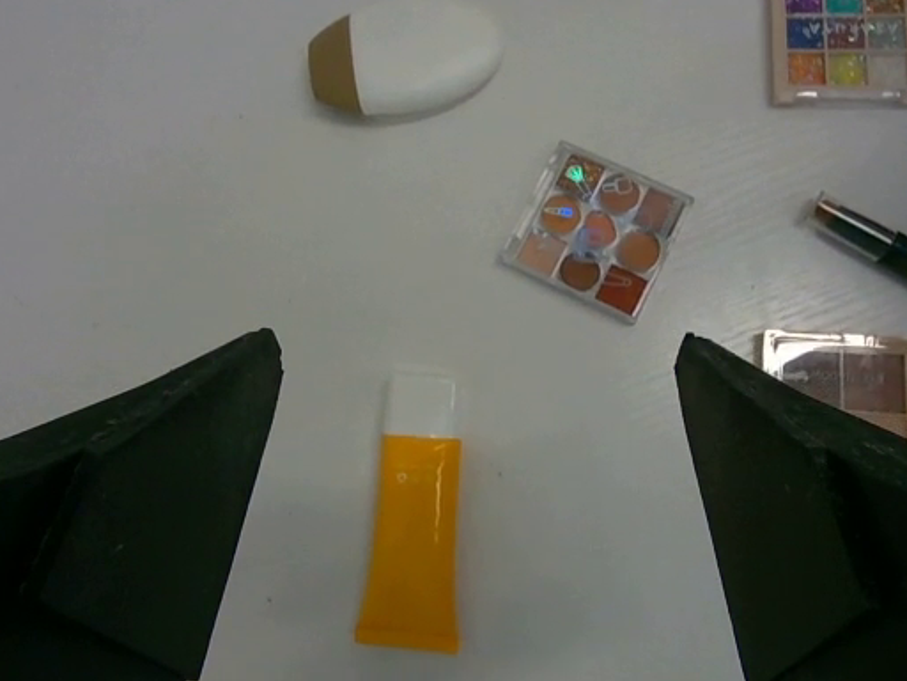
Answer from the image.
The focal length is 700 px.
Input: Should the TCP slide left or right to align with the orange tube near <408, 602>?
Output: left
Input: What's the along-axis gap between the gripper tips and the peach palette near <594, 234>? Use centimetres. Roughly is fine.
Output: 14 centimetres
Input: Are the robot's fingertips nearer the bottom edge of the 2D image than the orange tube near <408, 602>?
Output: no
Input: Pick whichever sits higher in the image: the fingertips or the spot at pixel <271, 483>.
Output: the fingertips
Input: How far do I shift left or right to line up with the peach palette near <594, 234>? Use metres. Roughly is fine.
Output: right 0.05 metres
